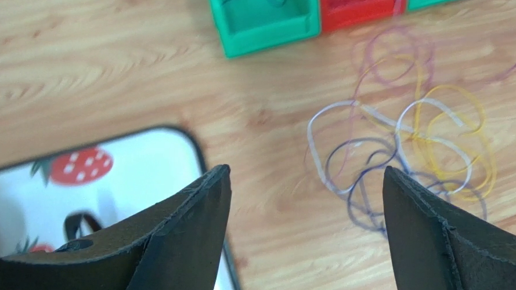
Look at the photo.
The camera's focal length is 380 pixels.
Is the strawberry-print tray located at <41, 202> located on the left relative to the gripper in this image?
yes
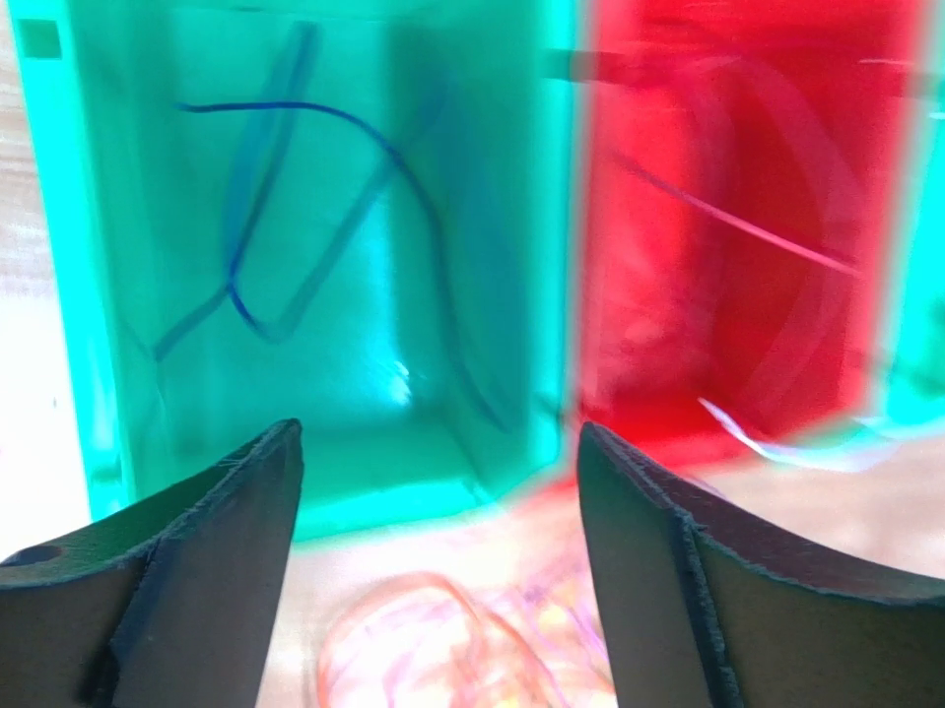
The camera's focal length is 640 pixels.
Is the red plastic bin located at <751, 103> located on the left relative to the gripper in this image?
no
